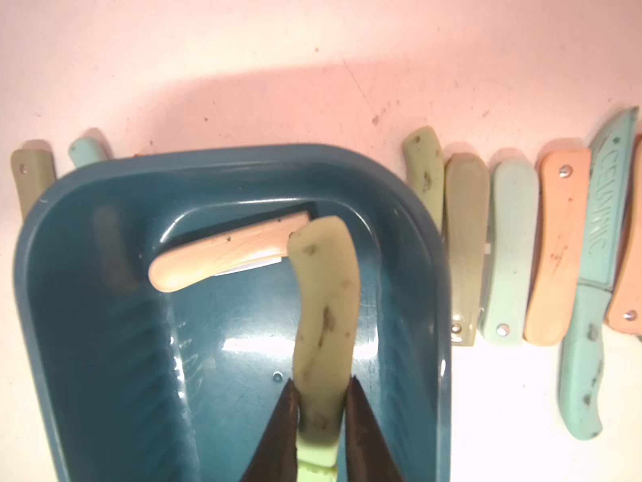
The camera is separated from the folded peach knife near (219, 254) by 0.155 m.
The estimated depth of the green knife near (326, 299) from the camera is 0.081 m.
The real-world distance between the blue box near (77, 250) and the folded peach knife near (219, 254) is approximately 0.062 m.
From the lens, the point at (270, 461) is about 0.062 m away.
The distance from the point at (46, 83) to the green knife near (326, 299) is 0.210 m.
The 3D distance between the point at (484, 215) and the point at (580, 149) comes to 0.060 m.
